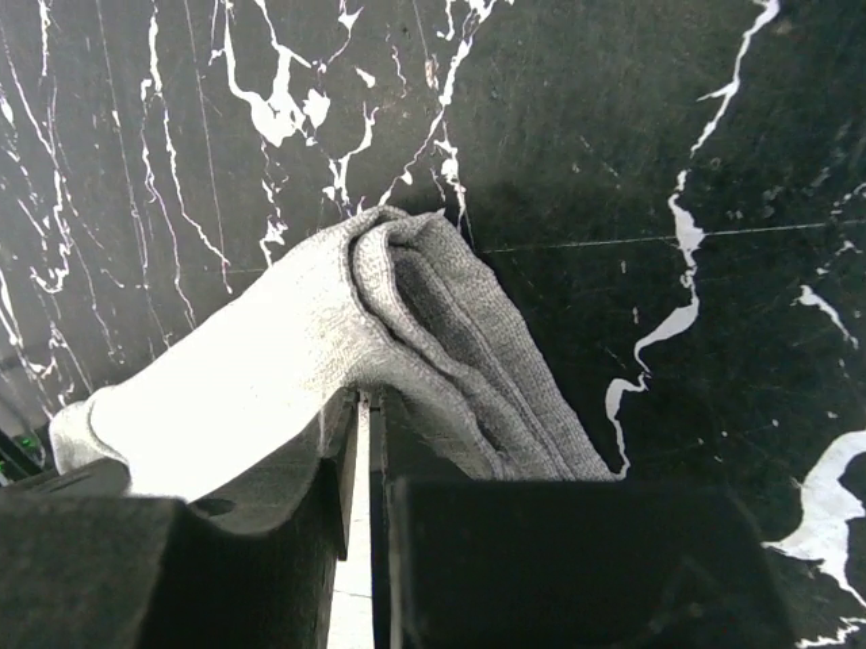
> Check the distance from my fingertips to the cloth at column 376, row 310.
The cloth at column 376, row 310 is 0.026 metres away.
